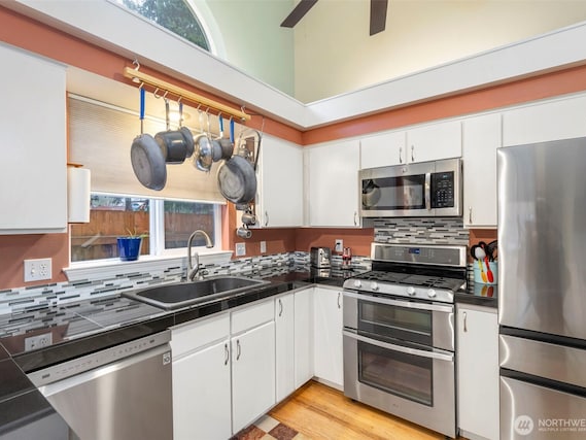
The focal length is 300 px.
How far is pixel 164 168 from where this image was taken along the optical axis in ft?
4.94

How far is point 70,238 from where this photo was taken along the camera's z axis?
1674 mm

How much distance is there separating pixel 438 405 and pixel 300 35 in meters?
3.75

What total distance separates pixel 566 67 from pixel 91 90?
2799mm

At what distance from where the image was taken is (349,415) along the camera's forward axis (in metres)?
2.17

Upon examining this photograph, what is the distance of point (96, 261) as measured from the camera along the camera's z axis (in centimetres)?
183

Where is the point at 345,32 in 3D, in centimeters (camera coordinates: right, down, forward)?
(54, -194, 316)

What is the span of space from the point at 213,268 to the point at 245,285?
35 cm

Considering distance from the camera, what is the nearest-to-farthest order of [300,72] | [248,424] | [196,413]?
[196,413] < [248,424] < [300,72]

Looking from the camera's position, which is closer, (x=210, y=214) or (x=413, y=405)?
(x=413, y=405)

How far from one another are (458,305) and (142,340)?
1.79 meters

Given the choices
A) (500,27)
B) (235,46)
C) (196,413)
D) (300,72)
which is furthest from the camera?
(300,72)

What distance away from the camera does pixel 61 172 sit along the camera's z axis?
133 cm

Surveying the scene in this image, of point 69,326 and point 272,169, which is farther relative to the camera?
point 272,169

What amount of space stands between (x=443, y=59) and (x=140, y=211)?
8.94 ft

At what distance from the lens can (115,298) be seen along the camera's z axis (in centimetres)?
171

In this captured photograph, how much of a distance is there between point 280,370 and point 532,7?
315 cm

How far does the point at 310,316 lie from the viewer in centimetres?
249

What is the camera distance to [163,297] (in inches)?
78.0

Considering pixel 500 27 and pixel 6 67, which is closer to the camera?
pixel 6 67

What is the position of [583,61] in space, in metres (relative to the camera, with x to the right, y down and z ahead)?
(1.67, -0.91, 1.83)

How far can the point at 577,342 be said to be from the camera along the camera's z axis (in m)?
1.55

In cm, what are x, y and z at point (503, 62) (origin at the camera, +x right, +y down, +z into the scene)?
(135, -102, 202)
